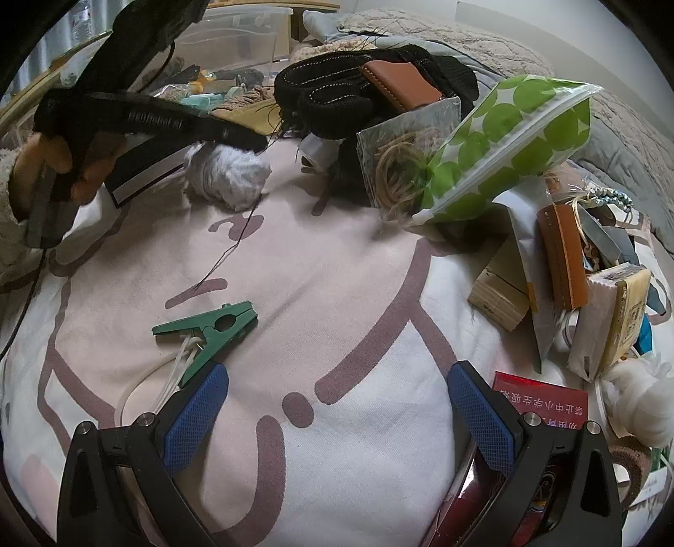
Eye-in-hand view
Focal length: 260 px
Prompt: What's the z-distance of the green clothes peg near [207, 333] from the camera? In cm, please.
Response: It's about 10.0 cm away.

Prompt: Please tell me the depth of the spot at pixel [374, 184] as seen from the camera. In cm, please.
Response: That's 12.4 cm.

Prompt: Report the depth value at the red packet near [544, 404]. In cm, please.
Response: Its depth is about 7.7 cm.

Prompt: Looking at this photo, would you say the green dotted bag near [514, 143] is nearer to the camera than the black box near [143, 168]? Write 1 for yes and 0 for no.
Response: 1

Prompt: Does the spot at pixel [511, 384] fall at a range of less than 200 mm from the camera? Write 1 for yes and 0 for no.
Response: 1

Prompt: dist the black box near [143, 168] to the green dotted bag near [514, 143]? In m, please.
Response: Best guess: 0.285 m.

